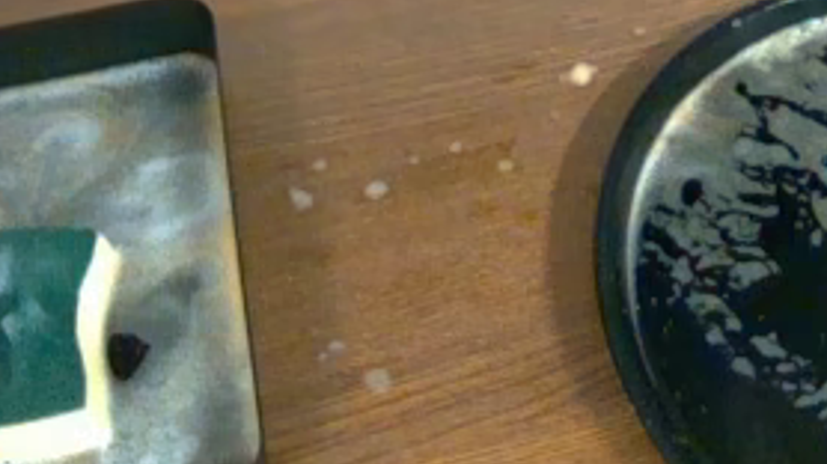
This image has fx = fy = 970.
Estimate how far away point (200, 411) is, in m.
0.397
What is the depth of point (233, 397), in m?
0.401
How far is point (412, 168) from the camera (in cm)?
47.5
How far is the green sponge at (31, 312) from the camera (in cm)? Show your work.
Physical size ≈ 9.5 cm
Edges: (26, 458), (35, 229)
Size in the image = √((35 - 26)² + (458 - 229)²) = 229 px
Distance from the camera = focal length × physical size / size in the image = 970 × 9.5 / 229 = 40.2 cm
